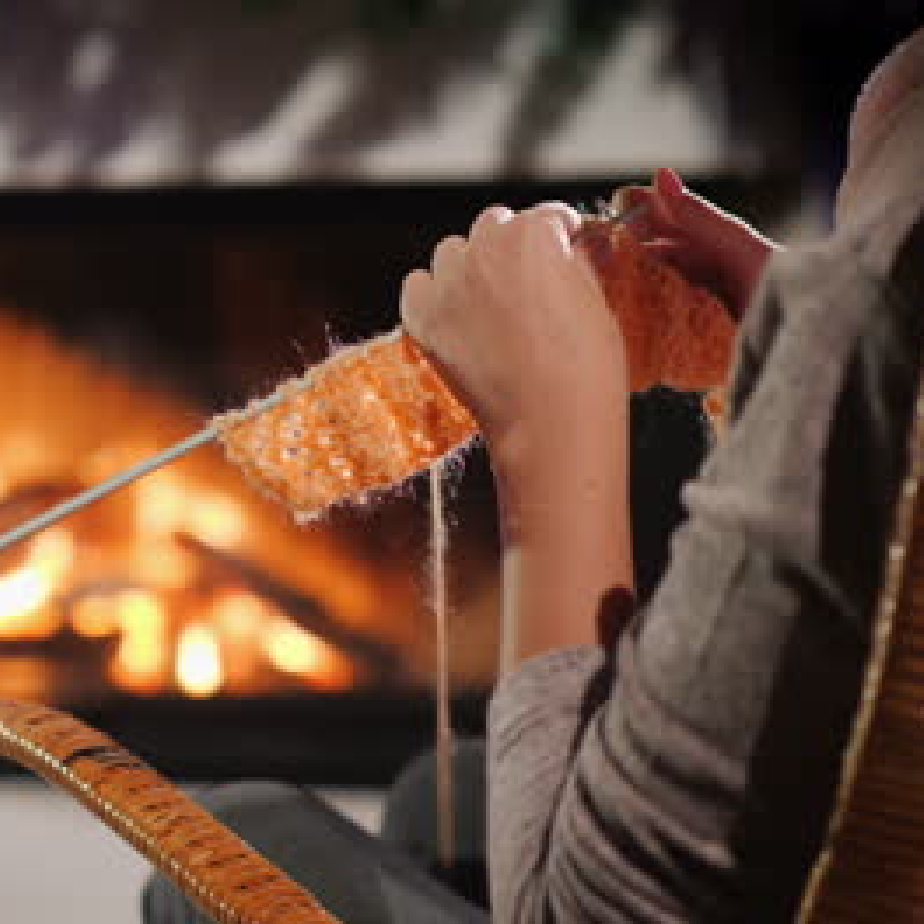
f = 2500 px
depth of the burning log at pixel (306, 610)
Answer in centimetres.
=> Depth: 182.6 cm.
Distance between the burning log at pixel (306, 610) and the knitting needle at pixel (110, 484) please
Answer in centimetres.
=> Straight line: 76.5 cm.
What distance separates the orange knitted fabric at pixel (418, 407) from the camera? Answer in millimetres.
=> The orange knitted fabric at pixel (418, 407) sits about 1043 mm away.
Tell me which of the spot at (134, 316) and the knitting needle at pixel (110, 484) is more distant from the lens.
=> That would be the spot at (134, 316).
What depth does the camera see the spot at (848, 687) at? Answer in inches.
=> I'd say 36.1 in.
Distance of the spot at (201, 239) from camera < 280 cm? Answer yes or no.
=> yes
